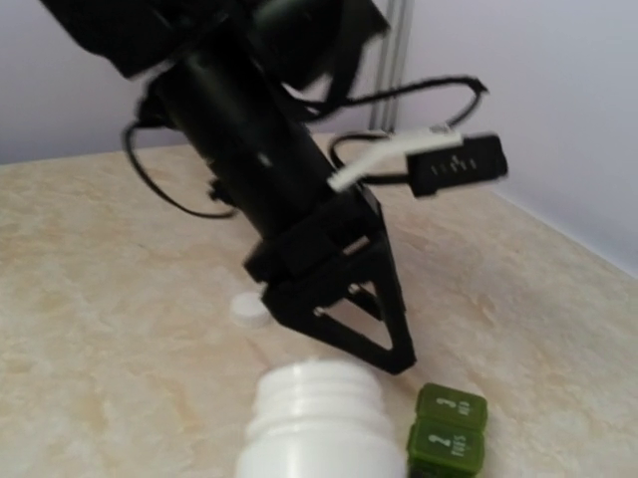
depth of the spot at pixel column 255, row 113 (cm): 25.2
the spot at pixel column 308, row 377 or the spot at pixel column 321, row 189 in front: spot at pixel column 308, row 377
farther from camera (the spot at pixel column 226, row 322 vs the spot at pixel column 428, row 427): spot at pixel column 226, row 322
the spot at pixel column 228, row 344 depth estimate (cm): 34.8
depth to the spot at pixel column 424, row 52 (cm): 79.0
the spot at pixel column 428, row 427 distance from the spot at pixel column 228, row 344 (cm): 15.0
